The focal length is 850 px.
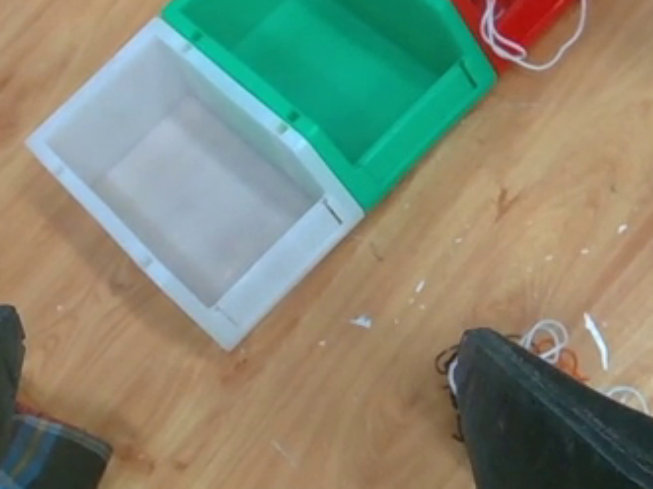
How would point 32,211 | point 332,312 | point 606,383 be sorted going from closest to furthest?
1. point 606,383
2. point 332,312
3. point 32,211

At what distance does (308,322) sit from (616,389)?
0.600 feet

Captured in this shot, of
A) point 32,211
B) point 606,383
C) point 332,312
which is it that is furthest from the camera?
point 32,211

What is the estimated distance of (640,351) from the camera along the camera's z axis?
1.676 feet

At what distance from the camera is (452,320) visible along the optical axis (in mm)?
531

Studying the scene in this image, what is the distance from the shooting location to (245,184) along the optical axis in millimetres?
580

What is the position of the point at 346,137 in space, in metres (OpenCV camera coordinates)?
(0.011, -0.073, 0.580)

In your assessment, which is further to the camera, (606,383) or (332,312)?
(332,312)

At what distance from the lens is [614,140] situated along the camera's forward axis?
55.5cm

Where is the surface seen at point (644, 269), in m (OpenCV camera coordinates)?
(0.186, 0.014, 0.526)

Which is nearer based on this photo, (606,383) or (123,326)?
(606,383)

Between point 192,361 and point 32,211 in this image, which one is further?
point 32,211

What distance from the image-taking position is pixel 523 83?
0.58 metres

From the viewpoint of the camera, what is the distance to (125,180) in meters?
0.59

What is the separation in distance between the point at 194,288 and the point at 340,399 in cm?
12.0

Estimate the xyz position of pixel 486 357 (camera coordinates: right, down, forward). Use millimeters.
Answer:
(24, 17, 132)

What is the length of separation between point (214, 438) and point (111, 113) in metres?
0.22

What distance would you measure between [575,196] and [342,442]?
210mm

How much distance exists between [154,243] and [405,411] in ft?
0.66

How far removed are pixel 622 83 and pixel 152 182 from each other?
12.54 inches

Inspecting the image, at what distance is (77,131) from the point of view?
54.6 centimetres

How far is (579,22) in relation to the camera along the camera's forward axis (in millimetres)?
585

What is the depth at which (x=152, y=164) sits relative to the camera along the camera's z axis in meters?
0.60
